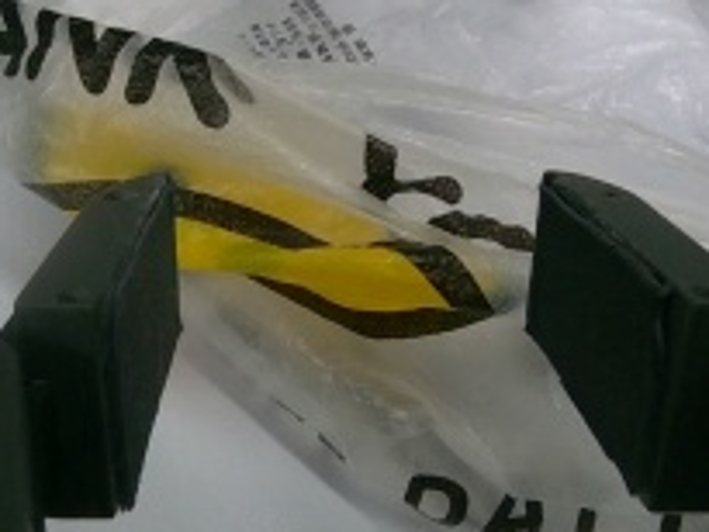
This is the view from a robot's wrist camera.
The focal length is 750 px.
**closest to cam between point (67, 295) and the bag at pixel (344, 260)?**
point (67, 295)

**is the camera less than 8.4 centimeters away from point (482, 112)
Answer yes or no.**
no

**For point (371, 485) and point (129, 22), whose distance to the camera is larger?**
point (129, 22)

**What's the depth to point (39, 247)?**
around 19.3 centimeters

**Does point (572, 143) fall at a range of less than 30 centimeters from the camera? Answer yes or no.**
yes

